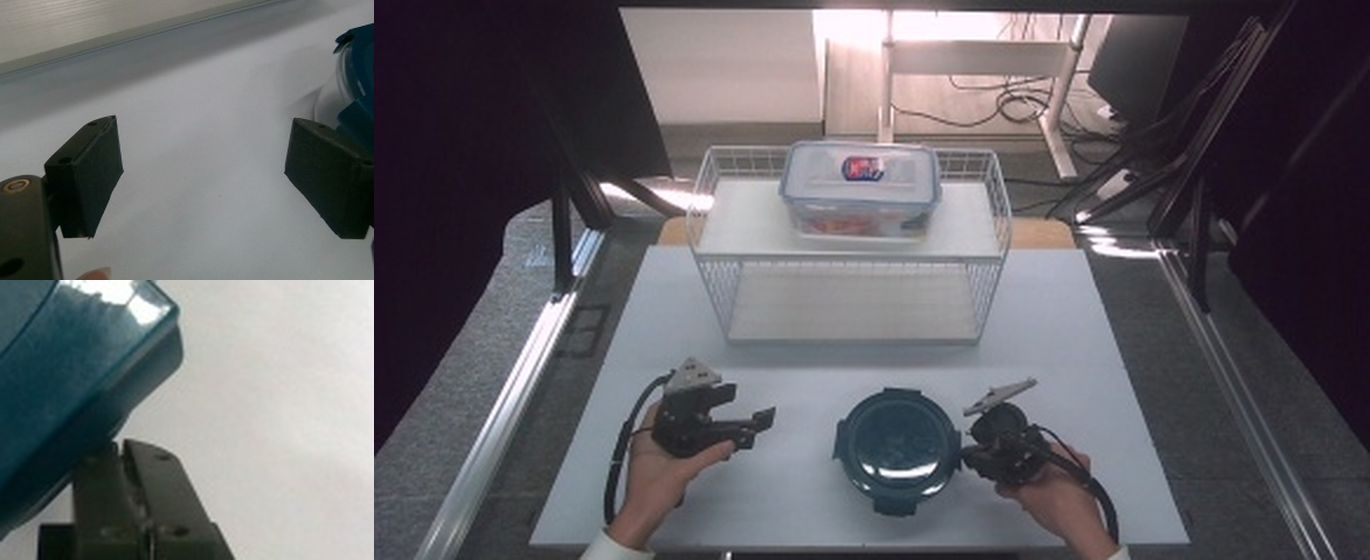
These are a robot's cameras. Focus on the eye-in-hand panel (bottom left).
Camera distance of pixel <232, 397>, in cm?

15.2 centimetres

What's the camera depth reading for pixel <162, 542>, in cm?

7.9 centimetres

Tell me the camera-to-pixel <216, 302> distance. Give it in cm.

15.7 centimetres

